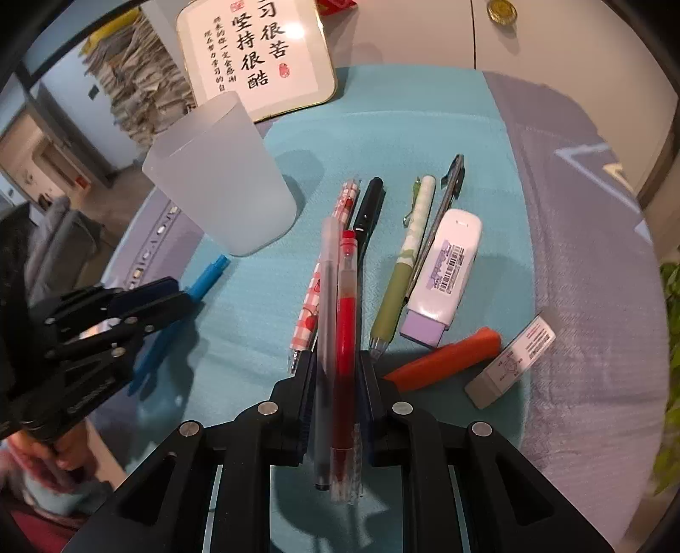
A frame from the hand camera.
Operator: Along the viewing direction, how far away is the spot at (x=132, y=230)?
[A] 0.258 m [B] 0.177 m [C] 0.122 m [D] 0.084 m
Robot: A
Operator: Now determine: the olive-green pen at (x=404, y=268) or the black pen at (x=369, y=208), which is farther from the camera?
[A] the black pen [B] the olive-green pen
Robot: A
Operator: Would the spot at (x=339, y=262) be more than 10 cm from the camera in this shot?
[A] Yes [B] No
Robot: A
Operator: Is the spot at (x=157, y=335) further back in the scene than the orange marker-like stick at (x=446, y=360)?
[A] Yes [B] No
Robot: A
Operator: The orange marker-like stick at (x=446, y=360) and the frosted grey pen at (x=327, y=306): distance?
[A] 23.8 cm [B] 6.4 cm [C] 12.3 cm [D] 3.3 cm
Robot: B
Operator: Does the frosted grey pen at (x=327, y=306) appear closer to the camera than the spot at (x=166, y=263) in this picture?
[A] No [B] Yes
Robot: B
